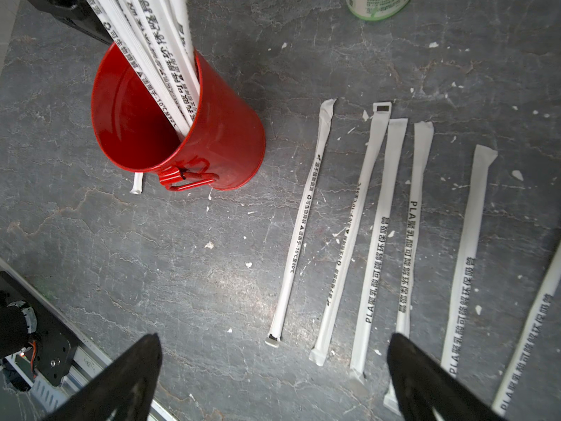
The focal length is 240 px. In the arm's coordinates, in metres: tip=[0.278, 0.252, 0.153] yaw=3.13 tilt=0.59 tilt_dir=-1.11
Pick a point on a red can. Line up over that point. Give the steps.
Red can: at (218, 156)
Where the gripper would land: (321, 275)
Gap right in the picture ≈ -0.069 m
Gap up in the picture ≈ 0.094 m
Picture right, in the arm's axes = (cos(yaw), sin(yaw)) = (cos(3.13), sin(3.13)) = (-1.000, 0.012)
Picture up, in the arm's axes = (-sin(yaw), cos(yaw)) = (-0.012, -1.000)
Move = gap right × picture right + gap up × picture up = -0.069 × (-1.000, 0.012) + 0.094 × (-0.012, -1.000) = (0.068, -0.095) m
Target = tip + move = (0.278, 0.252) + (0.068, -0.095) = (0.346, 0.157) m
Length of the move = √(0.068² + (-0.095)²) = 0.117 m
Lined up already (within 0.02 m)? 0.117 ≥ 0.02, so no
